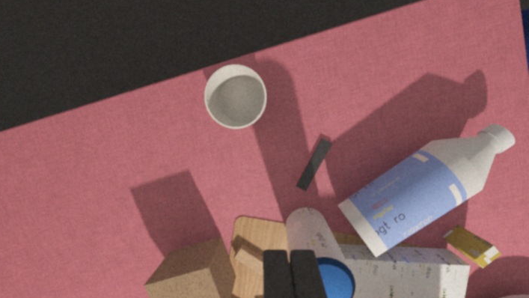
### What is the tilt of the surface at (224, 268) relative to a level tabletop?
Around 90°

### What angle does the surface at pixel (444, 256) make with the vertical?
Around 0°

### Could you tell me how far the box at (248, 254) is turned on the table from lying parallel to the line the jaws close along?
Around 33°

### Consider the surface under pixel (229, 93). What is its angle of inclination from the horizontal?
Around 0°

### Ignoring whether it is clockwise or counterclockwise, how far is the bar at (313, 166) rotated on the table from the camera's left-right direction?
Around 63°

